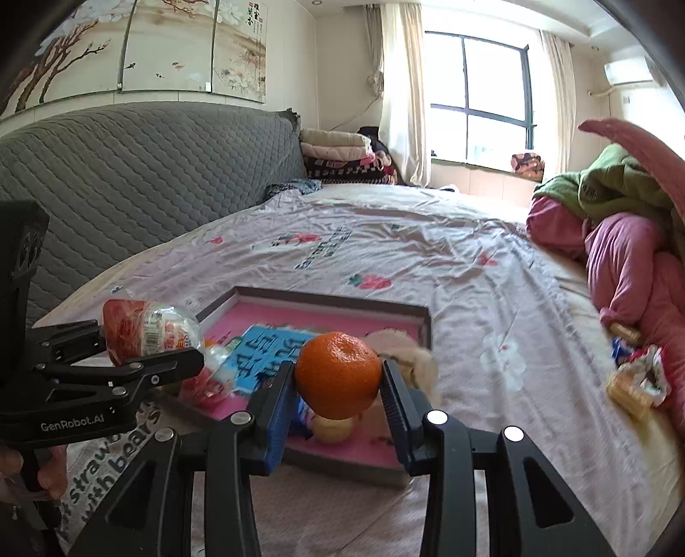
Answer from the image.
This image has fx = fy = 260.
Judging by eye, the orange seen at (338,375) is 10 centimeters from the camera.
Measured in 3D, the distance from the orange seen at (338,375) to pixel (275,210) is 92 centimeters.
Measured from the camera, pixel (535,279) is 41 centimeters away.
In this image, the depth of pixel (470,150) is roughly 264 centimeters.
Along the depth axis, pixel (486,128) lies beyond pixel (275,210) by 151 centimeters.
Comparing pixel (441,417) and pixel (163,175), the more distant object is pixel (163,175).
